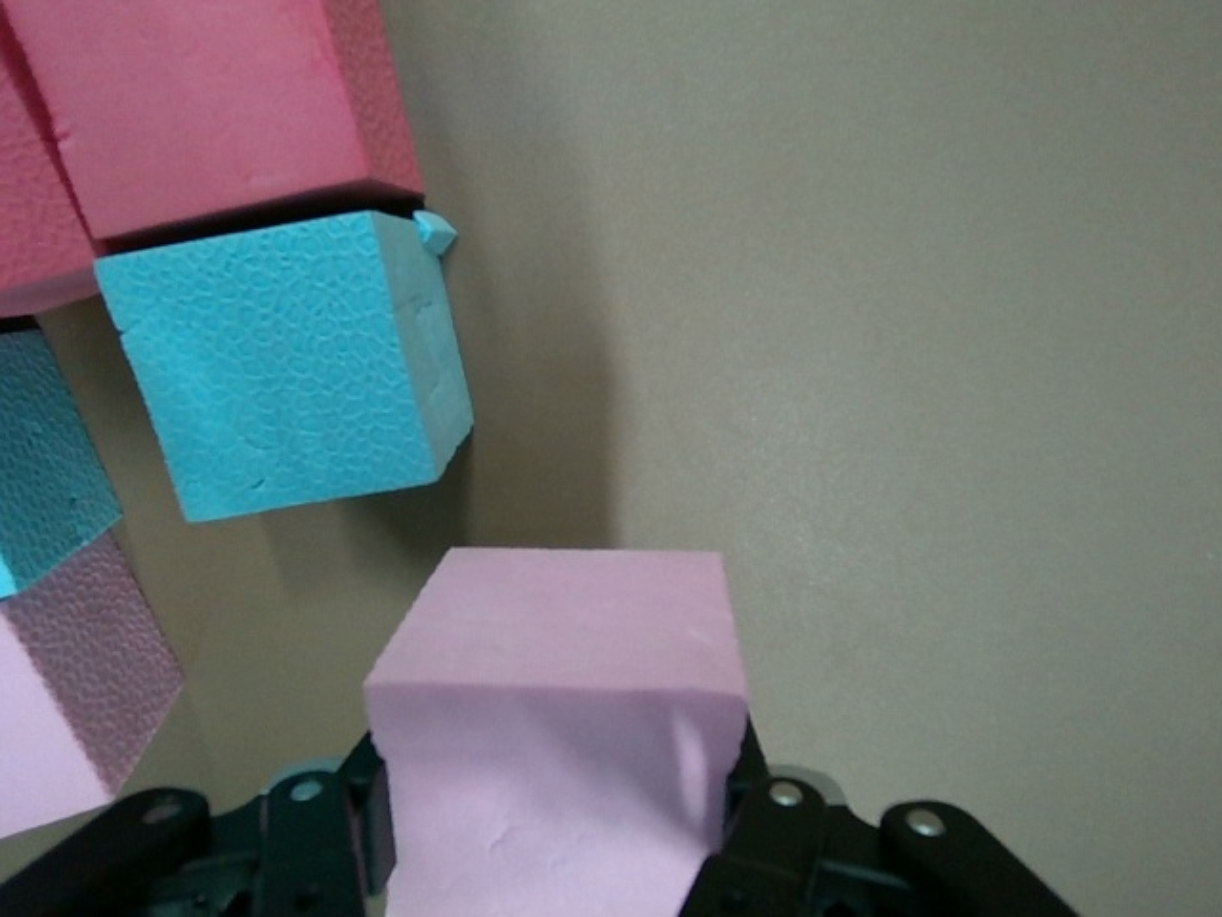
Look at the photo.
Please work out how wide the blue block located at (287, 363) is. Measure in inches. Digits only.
3.0
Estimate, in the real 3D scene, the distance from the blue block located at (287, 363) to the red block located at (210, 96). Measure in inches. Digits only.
2.1
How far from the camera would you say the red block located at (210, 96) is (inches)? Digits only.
5.6
